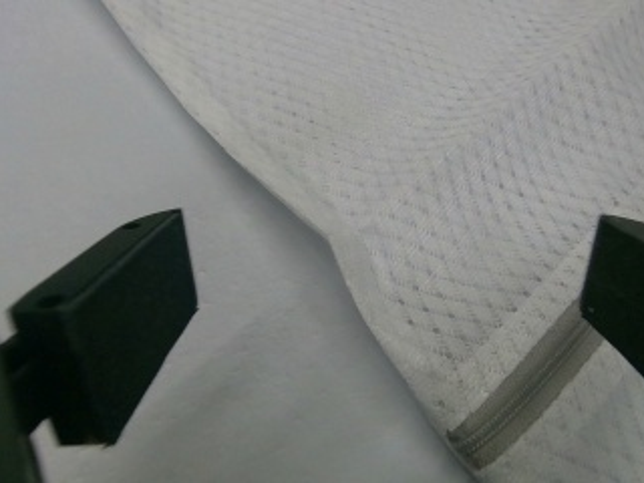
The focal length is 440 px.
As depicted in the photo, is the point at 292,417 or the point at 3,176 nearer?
the point at 292,417

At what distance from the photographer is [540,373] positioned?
123 mm

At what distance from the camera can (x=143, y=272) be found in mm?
81

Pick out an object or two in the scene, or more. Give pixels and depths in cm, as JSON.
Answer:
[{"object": "zipper", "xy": [578, 343], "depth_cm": 12.6}]

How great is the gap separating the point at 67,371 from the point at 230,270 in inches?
2.99

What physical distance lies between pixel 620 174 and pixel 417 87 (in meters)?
0.08

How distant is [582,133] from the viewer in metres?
0.16

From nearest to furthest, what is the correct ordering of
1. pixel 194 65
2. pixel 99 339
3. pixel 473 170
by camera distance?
pixel 99 339, pixel 473 170, pixel 194 65

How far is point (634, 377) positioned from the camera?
12.2 centimetres

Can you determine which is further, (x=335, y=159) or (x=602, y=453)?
(x=335, y=159)

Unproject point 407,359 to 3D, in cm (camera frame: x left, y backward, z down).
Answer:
(-2.5, -12.5, 3.4)

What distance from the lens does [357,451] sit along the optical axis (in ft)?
0.38

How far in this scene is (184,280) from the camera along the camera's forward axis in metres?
0.09

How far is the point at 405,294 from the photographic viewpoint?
0.14 meters

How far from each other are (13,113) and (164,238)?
0.13 m

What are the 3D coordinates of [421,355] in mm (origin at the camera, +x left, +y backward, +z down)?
(-29, -126, 33)

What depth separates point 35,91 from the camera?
177mm

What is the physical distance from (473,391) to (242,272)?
0.08 meters
